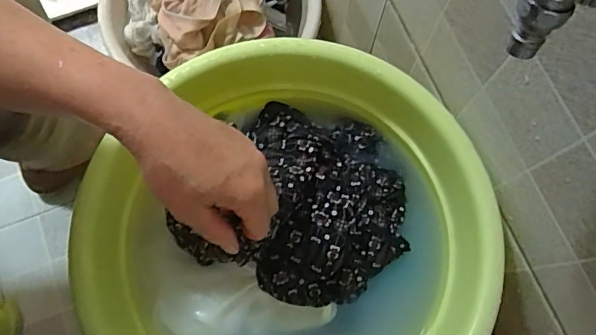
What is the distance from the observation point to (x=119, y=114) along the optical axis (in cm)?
28.8

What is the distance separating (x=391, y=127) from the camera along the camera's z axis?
1.594ft

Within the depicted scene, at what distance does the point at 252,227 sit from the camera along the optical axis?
0.34 m

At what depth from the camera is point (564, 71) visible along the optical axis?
295 millimetres

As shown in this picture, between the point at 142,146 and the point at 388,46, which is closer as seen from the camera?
the point at 142,146

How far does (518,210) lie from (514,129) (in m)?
0.08

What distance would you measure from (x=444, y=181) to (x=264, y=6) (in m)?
0.39

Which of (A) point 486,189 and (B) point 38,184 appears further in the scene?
(B) point 38,184

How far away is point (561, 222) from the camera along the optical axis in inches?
14.05

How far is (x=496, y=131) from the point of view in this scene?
15.65 inches

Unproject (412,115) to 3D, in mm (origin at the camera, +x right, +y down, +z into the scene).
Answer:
(108, -49, 449)

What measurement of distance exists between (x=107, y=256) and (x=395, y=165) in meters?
0.29

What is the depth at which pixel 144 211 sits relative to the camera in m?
0.47

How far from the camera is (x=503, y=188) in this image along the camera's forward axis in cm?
41.7

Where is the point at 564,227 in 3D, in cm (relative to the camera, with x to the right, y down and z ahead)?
(19.8, 4.4, 35.5)

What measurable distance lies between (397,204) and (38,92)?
33.4 centimetres

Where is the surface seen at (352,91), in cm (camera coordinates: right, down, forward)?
(5.6, -7.7, 48.2)

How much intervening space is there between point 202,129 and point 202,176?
32mm

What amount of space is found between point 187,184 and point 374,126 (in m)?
0.26

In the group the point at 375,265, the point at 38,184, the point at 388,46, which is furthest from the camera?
the point at 38,184

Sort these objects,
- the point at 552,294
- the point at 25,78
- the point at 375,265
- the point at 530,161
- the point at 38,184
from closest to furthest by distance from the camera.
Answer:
1. the point at 25,78
2. the point at 530,161
3. the point at 552,294
4. the point at 375,265
5. the point at 38,184

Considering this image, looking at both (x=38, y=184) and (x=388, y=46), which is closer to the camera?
(x=388, y=46)

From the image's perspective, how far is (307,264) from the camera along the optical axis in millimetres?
431
